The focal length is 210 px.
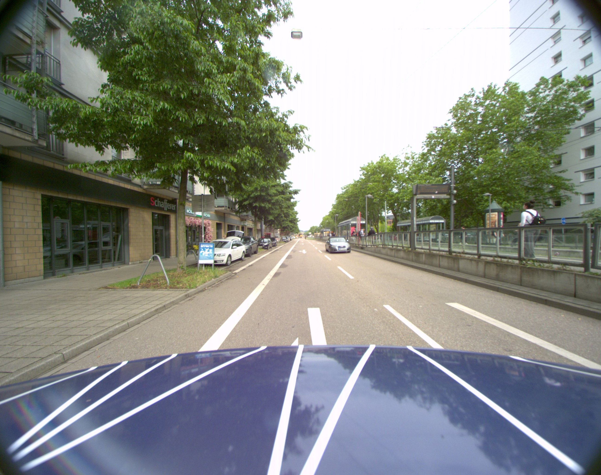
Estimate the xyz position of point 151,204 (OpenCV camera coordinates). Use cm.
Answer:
(-883, -206, 1239)

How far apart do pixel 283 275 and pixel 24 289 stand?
8322 millimetres

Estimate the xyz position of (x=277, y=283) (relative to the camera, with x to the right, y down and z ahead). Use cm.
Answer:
(-90, 160, 778)

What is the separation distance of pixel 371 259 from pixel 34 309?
1358cm

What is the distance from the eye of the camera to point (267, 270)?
34.9 ft

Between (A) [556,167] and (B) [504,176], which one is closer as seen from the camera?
(B) [504,176]

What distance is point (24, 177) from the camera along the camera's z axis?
22.0 ft

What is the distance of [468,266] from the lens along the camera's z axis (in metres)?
6.66

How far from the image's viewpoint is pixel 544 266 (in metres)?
5.64

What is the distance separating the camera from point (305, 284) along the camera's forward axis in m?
7.42

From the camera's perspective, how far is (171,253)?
47.3 feet

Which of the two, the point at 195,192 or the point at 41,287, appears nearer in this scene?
the point at 41,287

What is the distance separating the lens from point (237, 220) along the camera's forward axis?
95.3ft

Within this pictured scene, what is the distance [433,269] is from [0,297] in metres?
13.7

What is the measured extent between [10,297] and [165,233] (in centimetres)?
898

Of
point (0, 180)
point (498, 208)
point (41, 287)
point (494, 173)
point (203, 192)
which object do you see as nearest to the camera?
point (0, 180)

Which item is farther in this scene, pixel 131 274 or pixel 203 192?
pixel 203 192

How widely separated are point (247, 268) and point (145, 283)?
16.5 feet

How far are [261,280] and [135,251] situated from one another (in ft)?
26.0

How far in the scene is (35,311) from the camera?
4706 millimetres

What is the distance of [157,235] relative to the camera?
15.1 m

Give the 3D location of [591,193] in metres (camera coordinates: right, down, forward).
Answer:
(34.86, -5.55, 25.40)

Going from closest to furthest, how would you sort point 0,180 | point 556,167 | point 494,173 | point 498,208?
1. point 0,180
2. point 498,208
3. point 494,173
4. point 556,167
